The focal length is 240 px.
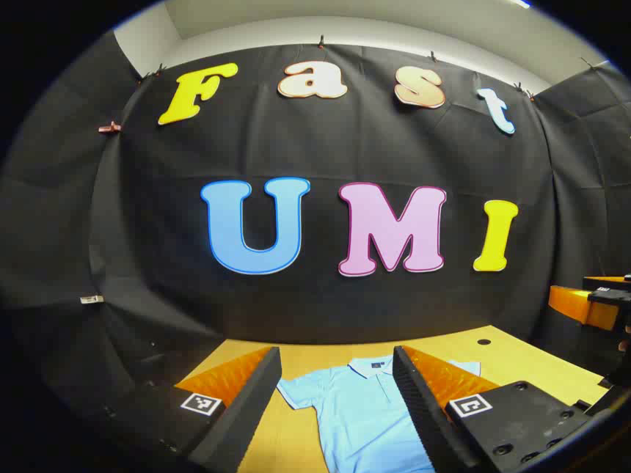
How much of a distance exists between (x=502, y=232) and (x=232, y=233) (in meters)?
0.91

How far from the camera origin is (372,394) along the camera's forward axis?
421 mm

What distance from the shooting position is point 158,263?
0.69m

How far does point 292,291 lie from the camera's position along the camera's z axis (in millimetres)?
710

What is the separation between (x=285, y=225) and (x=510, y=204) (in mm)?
801

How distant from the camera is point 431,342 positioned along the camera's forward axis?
2.119 ft

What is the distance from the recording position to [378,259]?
678 millimetres

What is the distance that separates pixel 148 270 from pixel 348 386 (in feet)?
2.55

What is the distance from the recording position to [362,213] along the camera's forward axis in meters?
0.67

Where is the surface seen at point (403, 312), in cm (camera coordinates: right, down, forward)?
(28.1, 28.2, 68.6)

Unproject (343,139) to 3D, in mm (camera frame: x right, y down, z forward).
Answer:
(81, -340, 665)

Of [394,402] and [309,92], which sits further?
[309,92]

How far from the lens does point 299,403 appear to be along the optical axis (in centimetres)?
40.6

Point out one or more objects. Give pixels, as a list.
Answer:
- light blue polo shirt (359, 422)
- wooden table (304, 452)

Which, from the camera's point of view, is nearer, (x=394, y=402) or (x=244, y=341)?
(x=394, y=402)

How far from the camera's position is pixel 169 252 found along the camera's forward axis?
2.276 ft

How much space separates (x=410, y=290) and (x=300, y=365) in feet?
1.41

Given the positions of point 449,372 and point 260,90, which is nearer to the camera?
point 449,372
